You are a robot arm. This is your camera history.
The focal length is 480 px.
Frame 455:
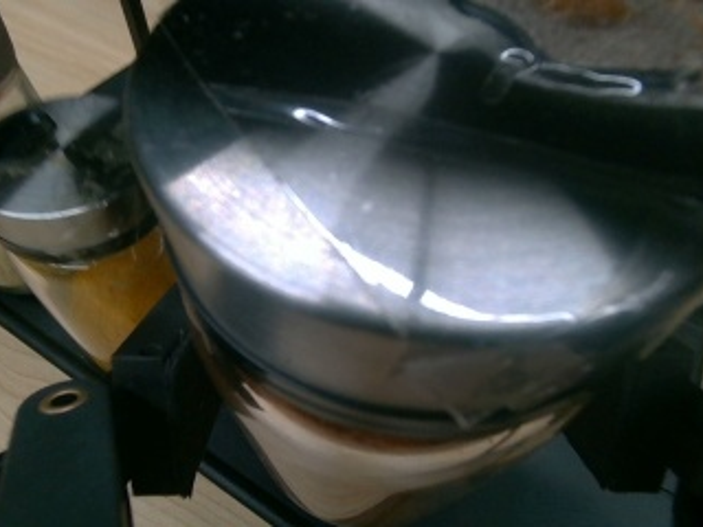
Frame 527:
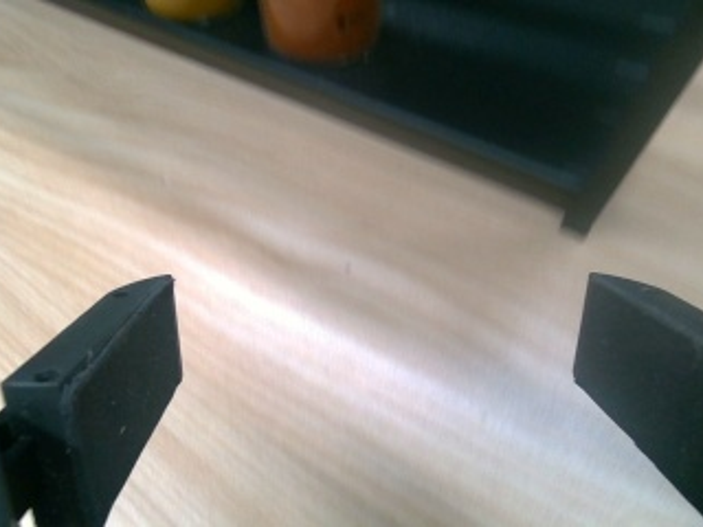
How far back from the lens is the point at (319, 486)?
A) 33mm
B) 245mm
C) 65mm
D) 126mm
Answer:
D) 126mm
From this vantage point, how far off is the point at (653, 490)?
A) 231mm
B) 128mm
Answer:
B) 128mm
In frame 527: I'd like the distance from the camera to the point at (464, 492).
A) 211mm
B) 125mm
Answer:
B) 125mm
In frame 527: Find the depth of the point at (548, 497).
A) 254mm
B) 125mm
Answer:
B) 125mm
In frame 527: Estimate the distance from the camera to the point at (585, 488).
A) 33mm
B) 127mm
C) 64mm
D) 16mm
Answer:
B) 127mm
